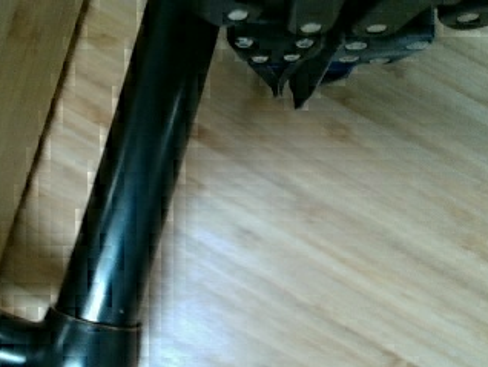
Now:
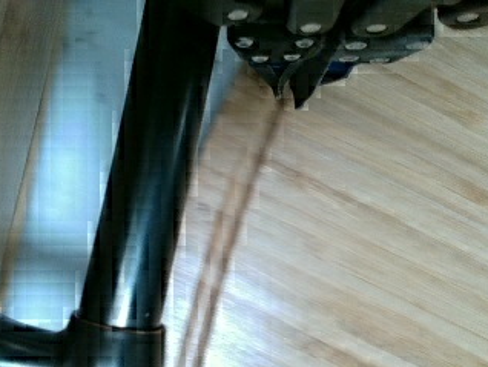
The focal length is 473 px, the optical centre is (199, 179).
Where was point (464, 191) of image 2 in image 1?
[94, 114]
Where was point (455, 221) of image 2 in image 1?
[83, 144]
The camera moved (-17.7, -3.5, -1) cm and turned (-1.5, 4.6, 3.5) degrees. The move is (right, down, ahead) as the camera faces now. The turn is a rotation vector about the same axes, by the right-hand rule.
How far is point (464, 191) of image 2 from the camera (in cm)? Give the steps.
In image 1: (94, 114)
Lens distortion: small
Corrected for the turn = (94, 114) rotated by (1.5, -4.6, -3.5) degrees = (49, 108)
Parallax in x = 49 - 464 = -415 px
Pixels from centre = 49 - 199 = -150 px
Depth = (focal length · move right - pixels from centre · move ahead) / parallax = (473 · (-17.7) - (-150) · (-1)) / (-415) = (-8372.1 - 150) / (-415) = -8522.1 / (-415) = 20.5 cm
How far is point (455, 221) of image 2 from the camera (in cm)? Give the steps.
In image 1: (83, 144)
Lens distortion: small
Corrected for the turn = (83, 144) rotated by (1.5, -4.6, -3.5) degrees = (39, 139)
Parallax in x = 39 - 455 = -416 px
Pixels from centre = 39 - 199 = -160 px
Depth = (focal length · move right - pixels from centre · move ahead) / parallax = (473 · (-17.7) - (-160) · (-1)) / (-416) = (-8372.1 - 160) / (-416) = -8532.1 / (-416) = 20.5 cm
